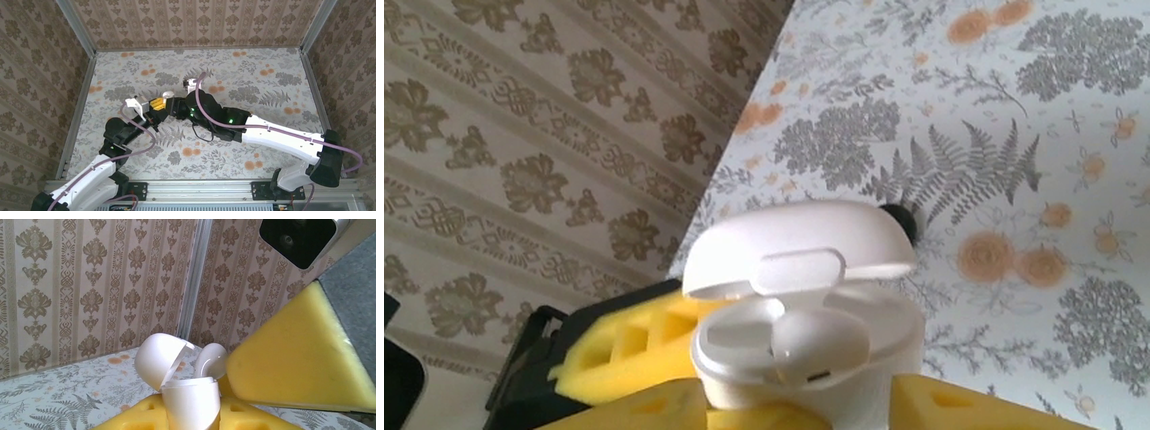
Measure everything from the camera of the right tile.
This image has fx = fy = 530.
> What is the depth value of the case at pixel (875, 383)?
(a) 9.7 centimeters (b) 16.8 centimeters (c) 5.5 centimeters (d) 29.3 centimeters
a
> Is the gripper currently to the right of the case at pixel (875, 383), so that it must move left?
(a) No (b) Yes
a
